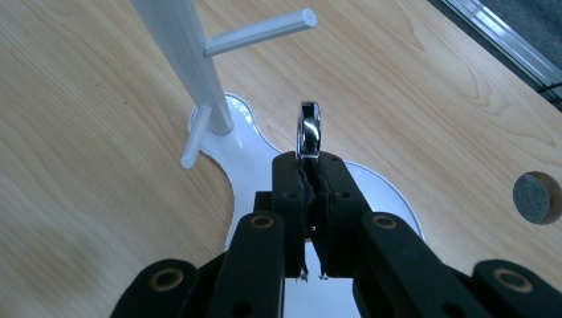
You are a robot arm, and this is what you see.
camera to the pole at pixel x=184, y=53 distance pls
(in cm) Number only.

12.2

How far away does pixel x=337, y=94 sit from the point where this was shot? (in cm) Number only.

27.3

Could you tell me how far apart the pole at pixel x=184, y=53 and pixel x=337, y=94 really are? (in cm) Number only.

17.9

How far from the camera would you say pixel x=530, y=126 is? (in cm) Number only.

27.6

